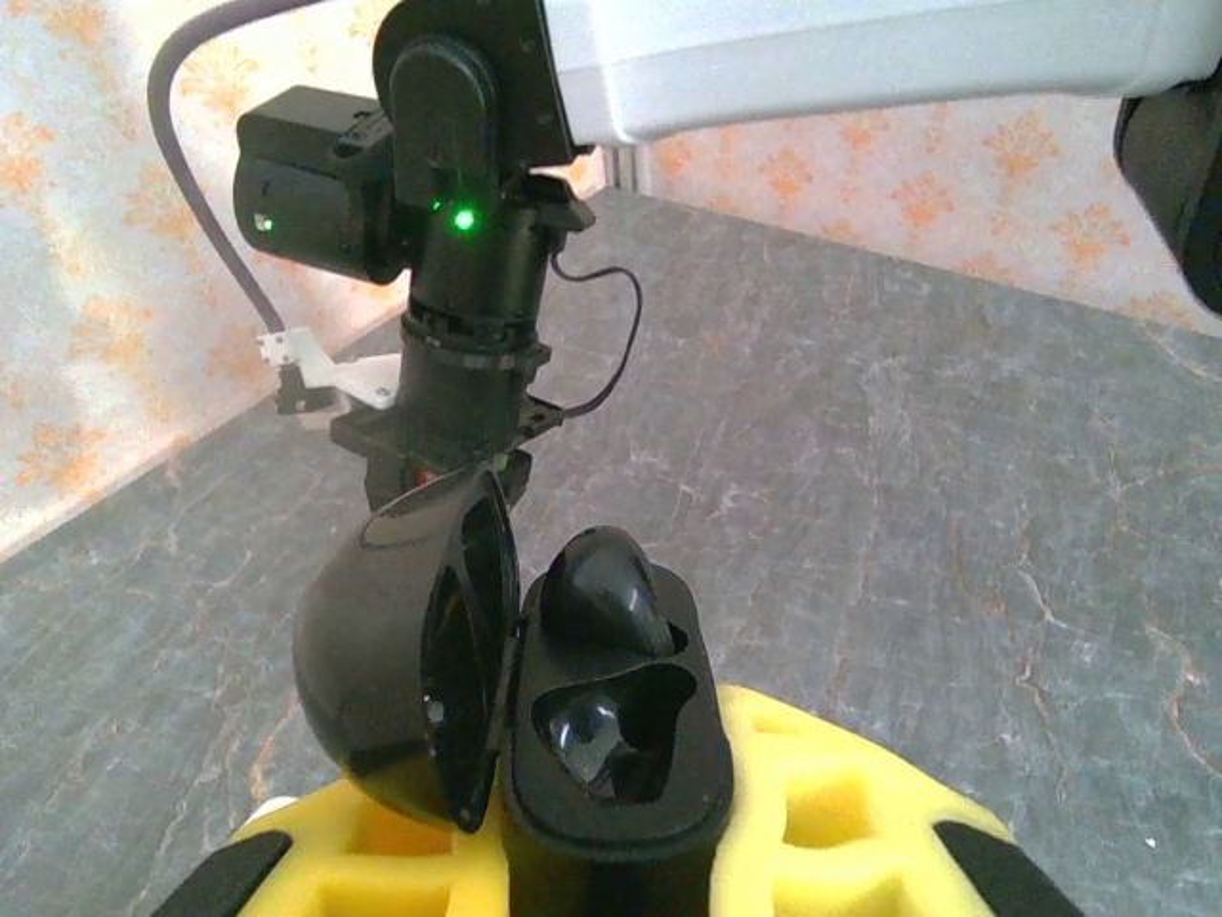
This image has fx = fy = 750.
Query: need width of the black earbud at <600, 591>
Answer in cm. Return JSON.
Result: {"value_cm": 1.2}
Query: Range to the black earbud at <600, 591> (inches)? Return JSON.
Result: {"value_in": 3.1}
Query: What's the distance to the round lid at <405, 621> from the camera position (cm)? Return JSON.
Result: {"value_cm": 6.0}
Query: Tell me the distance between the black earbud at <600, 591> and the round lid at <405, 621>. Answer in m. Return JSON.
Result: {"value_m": 0.024}
